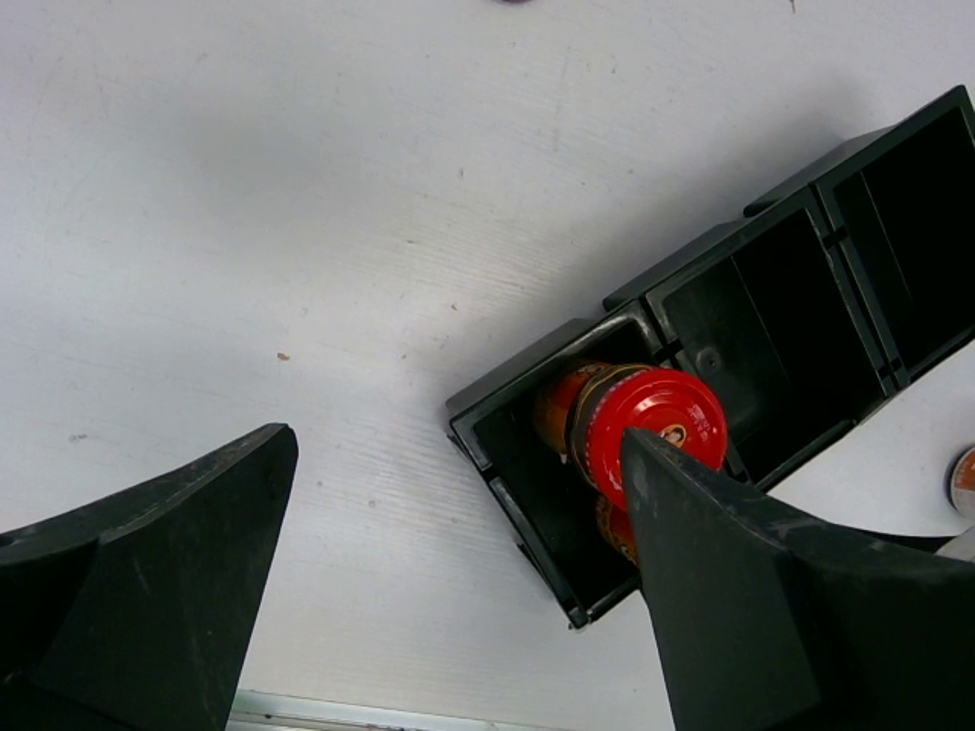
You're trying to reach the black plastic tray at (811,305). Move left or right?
Right.
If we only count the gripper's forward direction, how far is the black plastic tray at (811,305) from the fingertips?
About 0.186m.
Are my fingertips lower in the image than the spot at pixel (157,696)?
No.
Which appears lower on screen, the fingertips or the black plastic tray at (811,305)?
The fingertips.
